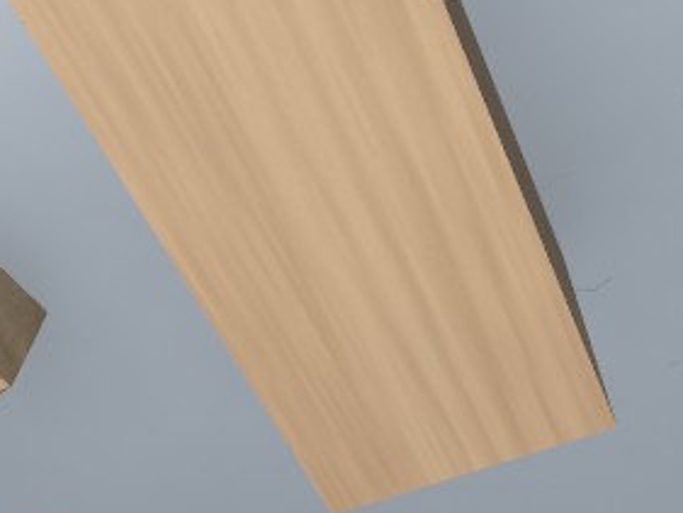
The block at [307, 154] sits 14.0 centimetres from the camera.
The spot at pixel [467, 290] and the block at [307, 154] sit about 3.2 centimetres from each other.
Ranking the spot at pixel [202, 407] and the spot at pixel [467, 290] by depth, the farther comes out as the spot at pixel [202, 407].
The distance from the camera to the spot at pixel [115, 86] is 13.6 centimetres.
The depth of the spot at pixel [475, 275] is 14.9 centimetres.
